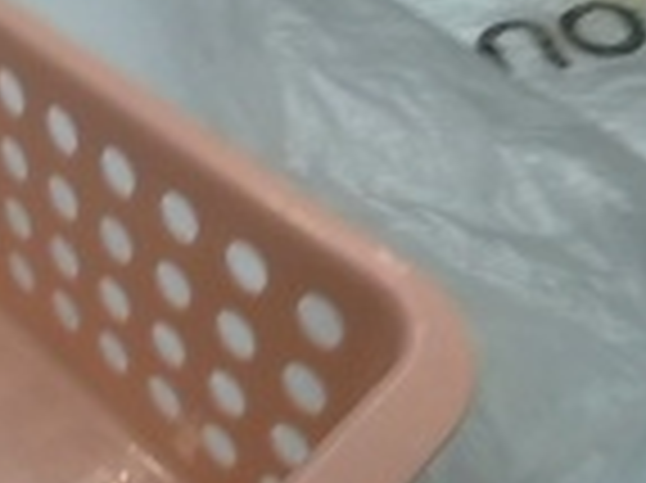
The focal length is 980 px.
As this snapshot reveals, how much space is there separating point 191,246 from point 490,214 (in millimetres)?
131

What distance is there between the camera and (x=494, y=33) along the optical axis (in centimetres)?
33.3

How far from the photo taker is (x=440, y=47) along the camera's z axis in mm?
323

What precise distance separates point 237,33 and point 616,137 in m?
0.12

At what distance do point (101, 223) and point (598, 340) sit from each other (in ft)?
0.43

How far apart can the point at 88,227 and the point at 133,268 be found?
12mm

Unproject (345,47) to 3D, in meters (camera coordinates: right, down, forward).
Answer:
(0.007, -0.063, 0.317)

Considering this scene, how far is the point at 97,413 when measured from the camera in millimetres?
207

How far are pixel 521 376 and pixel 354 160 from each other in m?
0.08

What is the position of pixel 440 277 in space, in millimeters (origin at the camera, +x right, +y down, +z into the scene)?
(29, 9, 254)

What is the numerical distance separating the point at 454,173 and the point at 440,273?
4.0 cm

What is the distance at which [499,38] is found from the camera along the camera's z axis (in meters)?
0.33

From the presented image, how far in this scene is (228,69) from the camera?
0.30 m

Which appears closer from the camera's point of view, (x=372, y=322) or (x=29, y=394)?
(x=372, y=322)

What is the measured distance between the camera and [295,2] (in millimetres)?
334

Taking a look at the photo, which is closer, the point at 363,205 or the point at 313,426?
the point at 313,426

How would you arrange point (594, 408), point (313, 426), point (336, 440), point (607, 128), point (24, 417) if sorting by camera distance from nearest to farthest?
1. point (336, 440)
2. point (313, 426)
3. point (24, 417)
4. point (594, 408)
5. point (607, 128)

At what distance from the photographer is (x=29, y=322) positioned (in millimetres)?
215

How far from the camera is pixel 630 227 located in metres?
0.28

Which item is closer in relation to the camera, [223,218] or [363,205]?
[223,218]

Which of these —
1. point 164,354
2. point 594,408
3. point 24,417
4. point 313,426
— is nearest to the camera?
point 313,426

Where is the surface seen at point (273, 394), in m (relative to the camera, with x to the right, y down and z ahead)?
(-0.009, 0.025, 0.164)

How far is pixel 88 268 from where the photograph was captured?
0.609 ft
